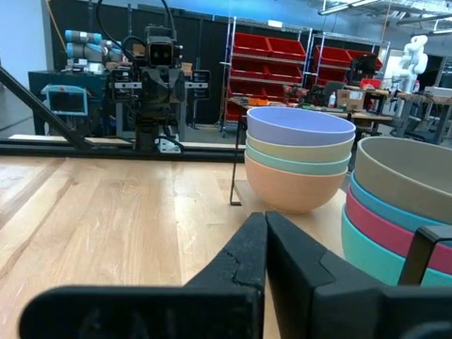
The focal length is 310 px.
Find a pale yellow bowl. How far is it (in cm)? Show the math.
Location: (327, 153)
Edge pixels: (252, 147), (350, 149)
Apparent size = √((350 − 252)² + (149 − 147)²) = 98 px
Real size ≈ 12.4 cm
Depth = focal length × real size ÷ apparent size = 310 × 12.4 ÷ 98 = 39.2 cm
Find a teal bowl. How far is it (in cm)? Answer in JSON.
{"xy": [312, 169], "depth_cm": 37.0}
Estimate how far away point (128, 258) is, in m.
0.381
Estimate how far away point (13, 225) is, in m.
0.421
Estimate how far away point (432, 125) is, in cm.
442.0
